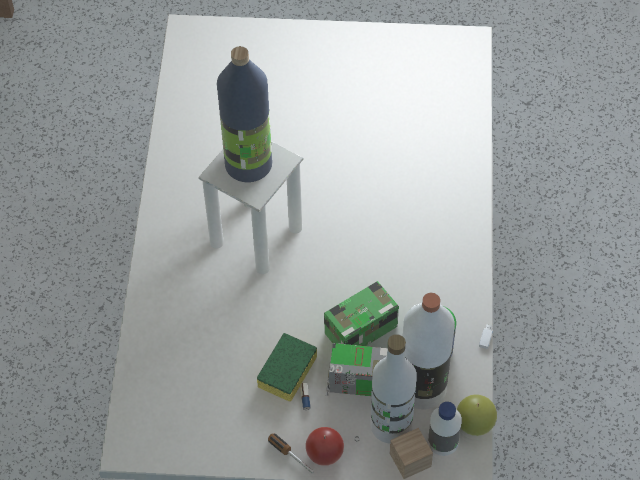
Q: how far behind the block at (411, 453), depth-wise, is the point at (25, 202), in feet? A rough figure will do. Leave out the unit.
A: 4
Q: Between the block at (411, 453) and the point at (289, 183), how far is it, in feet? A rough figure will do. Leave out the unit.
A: 2
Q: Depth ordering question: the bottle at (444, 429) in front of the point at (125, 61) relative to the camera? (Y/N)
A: Y
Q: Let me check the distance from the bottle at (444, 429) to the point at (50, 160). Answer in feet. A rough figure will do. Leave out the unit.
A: 6
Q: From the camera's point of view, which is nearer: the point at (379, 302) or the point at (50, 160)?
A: point at (379, 302)
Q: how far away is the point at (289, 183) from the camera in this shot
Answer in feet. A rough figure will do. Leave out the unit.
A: 9
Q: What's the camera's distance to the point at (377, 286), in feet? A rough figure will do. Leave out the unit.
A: 9
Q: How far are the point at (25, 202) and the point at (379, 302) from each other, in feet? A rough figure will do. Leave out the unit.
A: 5
